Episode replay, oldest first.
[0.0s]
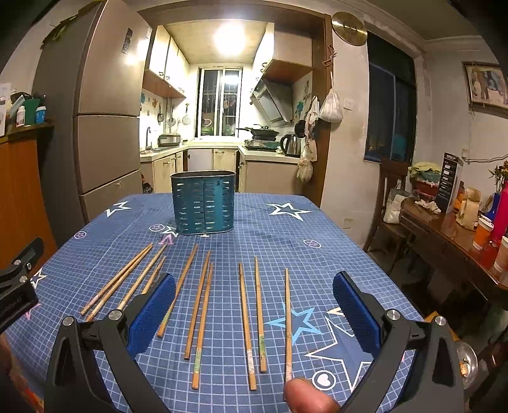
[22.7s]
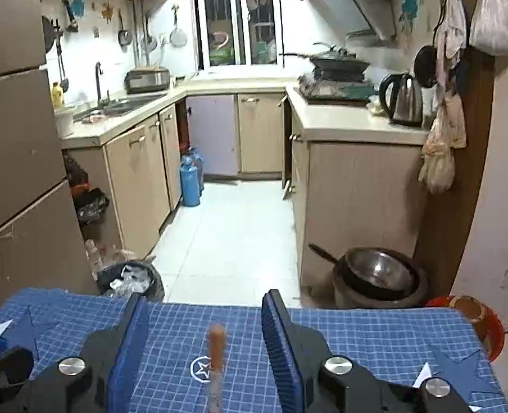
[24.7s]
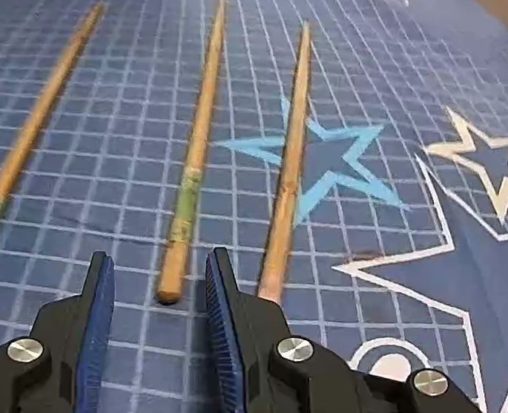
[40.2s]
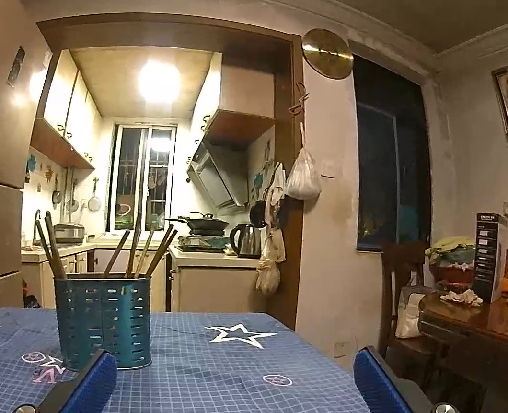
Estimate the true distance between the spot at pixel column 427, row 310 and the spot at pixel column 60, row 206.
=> 3409 millimetres
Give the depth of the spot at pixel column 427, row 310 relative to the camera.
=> 777 millimetres
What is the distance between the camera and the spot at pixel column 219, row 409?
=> 283 millimetres
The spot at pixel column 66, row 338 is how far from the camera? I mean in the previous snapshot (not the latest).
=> 84 millimetres
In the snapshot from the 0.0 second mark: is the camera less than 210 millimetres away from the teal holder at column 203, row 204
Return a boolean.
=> false
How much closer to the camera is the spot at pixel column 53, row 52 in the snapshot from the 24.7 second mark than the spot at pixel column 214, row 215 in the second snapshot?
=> 2147 millimetres
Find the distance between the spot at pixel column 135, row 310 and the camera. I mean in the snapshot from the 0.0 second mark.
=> 68 millimetres
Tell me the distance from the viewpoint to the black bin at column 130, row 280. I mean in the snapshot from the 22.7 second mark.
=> 1315 millimetres
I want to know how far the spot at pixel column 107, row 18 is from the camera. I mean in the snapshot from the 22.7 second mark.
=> 2213 millimetres
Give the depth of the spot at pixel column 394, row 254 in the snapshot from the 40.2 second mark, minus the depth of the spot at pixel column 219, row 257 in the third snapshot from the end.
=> -264 millimetres
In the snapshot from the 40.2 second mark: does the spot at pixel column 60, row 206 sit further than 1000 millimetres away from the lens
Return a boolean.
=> true
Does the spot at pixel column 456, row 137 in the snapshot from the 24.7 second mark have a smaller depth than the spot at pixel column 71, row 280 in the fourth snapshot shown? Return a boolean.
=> true
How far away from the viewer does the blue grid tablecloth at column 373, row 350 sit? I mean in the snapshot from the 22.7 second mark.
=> 415 millimetres
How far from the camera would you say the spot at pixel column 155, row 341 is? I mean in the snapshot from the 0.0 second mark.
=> 189 millimetres
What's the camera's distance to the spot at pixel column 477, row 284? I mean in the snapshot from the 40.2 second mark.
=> 909 millimetres
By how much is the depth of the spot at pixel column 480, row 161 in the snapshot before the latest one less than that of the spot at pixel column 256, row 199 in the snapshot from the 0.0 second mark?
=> 522 millimetres
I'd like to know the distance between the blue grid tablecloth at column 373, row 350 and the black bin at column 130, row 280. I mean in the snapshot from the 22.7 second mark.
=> 1121 millimetres
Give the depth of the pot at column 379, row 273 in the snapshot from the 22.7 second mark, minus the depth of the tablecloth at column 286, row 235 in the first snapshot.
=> 829 millimetres
